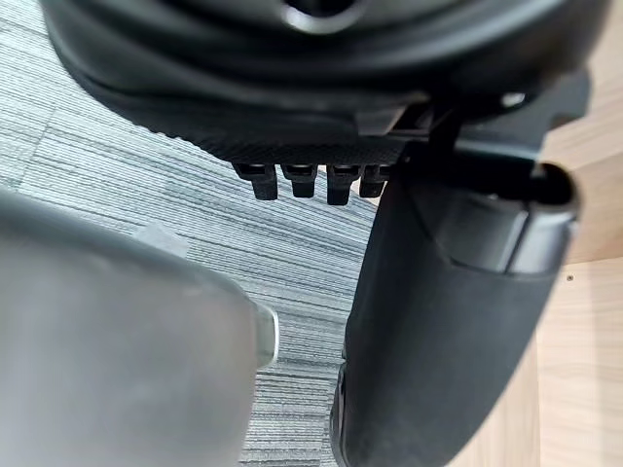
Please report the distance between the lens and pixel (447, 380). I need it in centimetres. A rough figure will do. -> roughly 5 centimetres
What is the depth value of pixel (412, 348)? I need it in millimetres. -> roughly 52 millimetres
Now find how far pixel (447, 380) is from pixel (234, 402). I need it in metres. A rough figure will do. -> roughly 0.06 metres
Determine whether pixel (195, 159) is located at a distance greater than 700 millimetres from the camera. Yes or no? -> no
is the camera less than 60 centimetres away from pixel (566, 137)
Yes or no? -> yes
